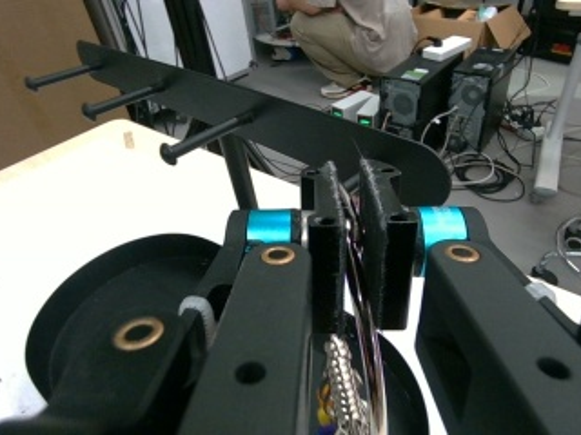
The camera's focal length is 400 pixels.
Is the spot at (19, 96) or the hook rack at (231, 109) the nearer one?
The hook rack at (231, 109)

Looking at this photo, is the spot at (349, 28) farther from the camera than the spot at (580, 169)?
Yes

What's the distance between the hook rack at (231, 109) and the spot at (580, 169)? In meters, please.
1.63 m

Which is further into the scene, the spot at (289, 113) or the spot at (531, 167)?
The spot at (531, 167)

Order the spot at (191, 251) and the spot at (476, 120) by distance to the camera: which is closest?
The spot at (191, 251)

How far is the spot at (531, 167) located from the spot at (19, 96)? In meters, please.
1.97 m

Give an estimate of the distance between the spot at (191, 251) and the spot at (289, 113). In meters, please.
0.23 m

